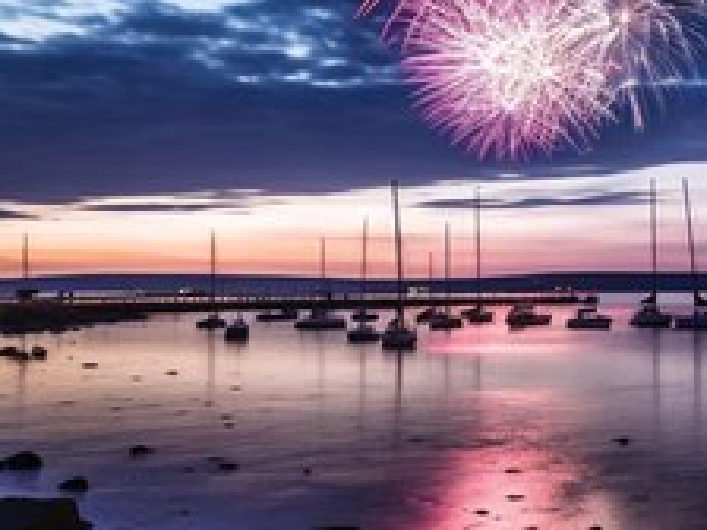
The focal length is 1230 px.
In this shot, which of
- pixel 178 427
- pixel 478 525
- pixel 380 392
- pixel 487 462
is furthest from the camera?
pixel 380 392

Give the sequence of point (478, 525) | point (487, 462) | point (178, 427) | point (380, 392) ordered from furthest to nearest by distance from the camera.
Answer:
point (380, 392) > point (178, 427) > point (487, 462) > point (478, 525)

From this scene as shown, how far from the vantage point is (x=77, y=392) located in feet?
226

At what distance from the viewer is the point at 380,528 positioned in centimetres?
2950

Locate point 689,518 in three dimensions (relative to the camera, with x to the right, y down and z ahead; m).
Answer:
(8.22, 6.27, 29.81)

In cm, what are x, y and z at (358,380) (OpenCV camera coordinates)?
(52, 718, 7915)

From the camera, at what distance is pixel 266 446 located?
46.3 m

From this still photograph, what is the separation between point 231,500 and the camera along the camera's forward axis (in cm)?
3377

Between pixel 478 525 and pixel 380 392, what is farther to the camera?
pixel 380 392

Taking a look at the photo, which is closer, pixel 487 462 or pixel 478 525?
pixel 478 525

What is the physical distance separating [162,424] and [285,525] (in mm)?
23818

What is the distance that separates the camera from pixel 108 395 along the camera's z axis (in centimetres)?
6702

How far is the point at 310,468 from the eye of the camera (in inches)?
1596

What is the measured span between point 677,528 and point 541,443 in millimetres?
17330

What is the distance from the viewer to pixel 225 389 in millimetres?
71884

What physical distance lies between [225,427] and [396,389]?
21104 mm

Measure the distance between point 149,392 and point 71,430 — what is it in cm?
1781

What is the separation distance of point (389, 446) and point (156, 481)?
1110 centimetres

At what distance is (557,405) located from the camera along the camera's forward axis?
60.8m

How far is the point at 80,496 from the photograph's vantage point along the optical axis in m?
34.4

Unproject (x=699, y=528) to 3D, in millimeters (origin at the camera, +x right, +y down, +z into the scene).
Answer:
(8076, 6215, 28459)

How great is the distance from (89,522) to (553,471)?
14.9 meters
